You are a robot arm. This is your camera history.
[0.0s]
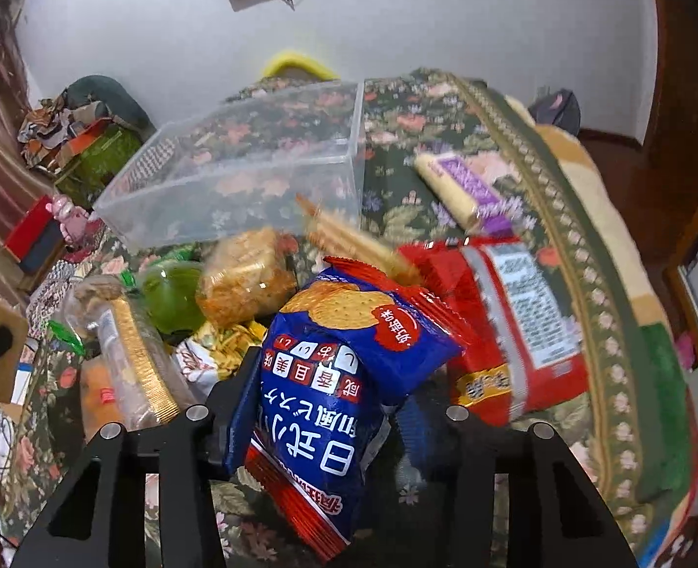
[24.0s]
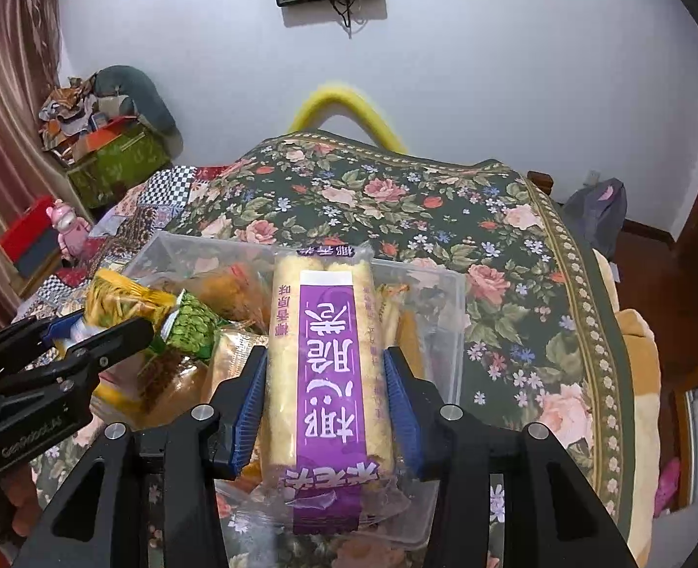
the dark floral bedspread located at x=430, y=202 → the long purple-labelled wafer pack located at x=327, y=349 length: 14.2 inches
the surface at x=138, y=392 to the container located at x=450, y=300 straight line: 7.9 inches
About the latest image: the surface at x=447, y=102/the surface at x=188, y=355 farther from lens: the surface at x=447, y=102
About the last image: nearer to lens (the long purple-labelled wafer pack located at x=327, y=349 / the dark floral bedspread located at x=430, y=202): the long purple-labelled wafer pack
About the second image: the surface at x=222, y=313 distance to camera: 7.0 inches
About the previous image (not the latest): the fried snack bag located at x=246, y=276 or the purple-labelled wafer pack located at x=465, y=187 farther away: the purple-labelled wafer pack
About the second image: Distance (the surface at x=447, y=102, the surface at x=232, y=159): 43.0 inches
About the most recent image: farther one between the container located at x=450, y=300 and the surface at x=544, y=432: the container located at x=450, y=300
